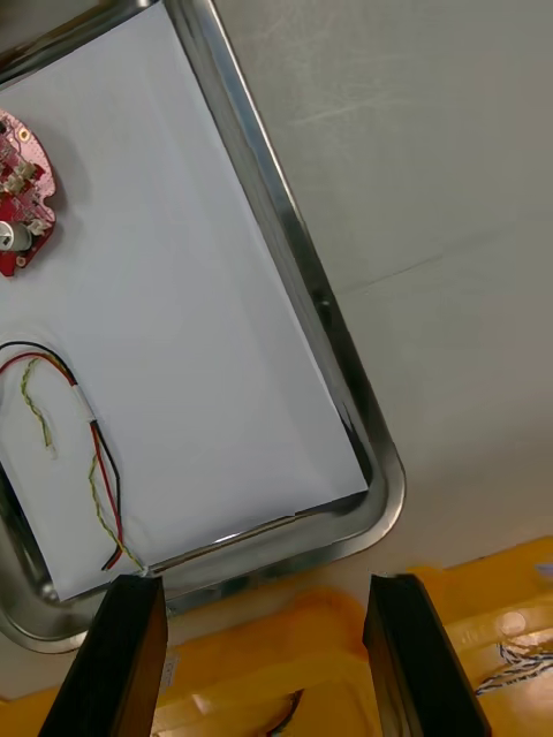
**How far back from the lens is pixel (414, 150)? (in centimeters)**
25.0 cm

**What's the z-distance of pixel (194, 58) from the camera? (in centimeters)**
25.0 cm

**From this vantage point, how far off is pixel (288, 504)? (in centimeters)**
27.4 cm

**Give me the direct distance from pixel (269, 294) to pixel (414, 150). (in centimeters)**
11.3 cm

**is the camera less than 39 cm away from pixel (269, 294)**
yes

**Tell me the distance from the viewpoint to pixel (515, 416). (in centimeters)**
26.3 cm

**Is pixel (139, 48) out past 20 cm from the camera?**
yes

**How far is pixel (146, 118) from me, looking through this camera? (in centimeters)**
25.5 cm

